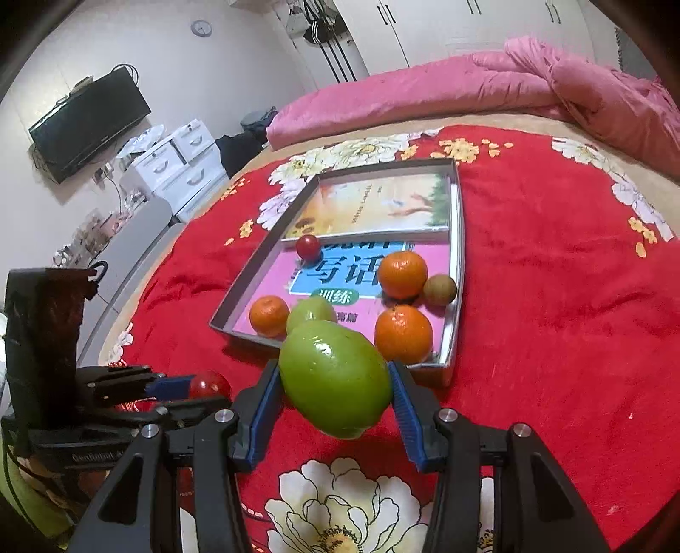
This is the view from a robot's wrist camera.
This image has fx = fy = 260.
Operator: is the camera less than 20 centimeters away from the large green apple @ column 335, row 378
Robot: Yes
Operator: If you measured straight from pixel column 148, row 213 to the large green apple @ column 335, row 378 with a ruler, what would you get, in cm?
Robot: About 139 centimeters, straight-line.
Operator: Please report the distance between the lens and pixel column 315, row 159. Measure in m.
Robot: Its depth is about 0.50 meters.
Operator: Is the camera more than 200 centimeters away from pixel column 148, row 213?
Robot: No
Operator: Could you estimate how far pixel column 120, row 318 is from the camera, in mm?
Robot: That's 484 millimeters.
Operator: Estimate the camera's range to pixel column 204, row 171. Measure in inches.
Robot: 52 inches from the camera.
